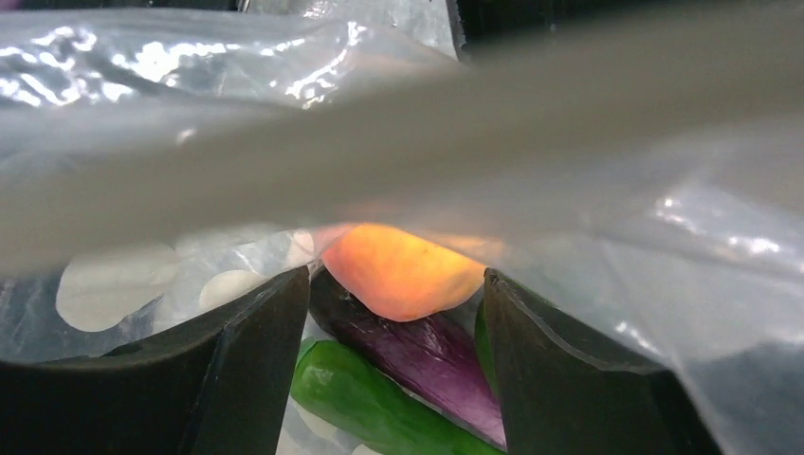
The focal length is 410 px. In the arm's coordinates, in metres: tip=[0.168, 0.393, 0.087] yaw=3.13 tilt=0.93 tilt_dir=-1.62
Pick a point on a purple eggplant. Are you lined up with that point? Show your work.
Purple eggplant: at (420, 351)
Where the gripper would land if it went straight down: (393, 276)
Offset right in the image ~ 0.012 m
Offset up in the image ~ -0.036 m
Image right, in the arm's axes = (cos(yaw), sin(yaw)) = (cos(3.13), sin(3.13)) = (-1.000, 0.012)
Image up, in the arm's axes = (-sin(yaw), cos(yaw)) = (-0.012, -1.000)
Move = offset right * image right + offset up * image up = 0.012 * (-1.000, 0.012) + (-0.036) * (-0.012, -1.000) = (-0.012, 0.036) m
Goal = tip + move = (0.168, 0.393) + (-0.012, 0.036) = (0.156, 0.429) m
Length of the move = sqrt((-0.012)**2 + 0.036**2) = 0.038 m
Lined up (within 0.02 m)? 0.038 >= 0.02, so no
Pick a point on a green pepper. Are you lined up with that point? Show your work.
Green pepper: at (344, 392)
Where the gripper would land if it went straight down: (393, 276)
Offset right in the image ~ -0.020 m
Offset up in the image ~ -0.051 m
Image right, in the arm's axes = (cos(yaw), sin(yaw)) = (cos(3.13), sin(3.13)) = (-1.000, 0.012)
Image up, in the arm's axes = (-sin(yaw), cos(yaw)) = (-0.012, -1.000)
Move = offset right * image right + offset up * image up = -0.020 * (-1.000, 0.012) + (-0.051) * (-0.012, -1.000) = (0.021, 0.051) m
Goal = tip + move = (0.168, 0.393) + (0.021, 0.051) = (0.189, 0.444) m
Length of the move = sqrt(0.021**2 + 0.051**2) = 0.055 m
Lined up (within 0.02 m)? 0.055 >= 0.02, so no
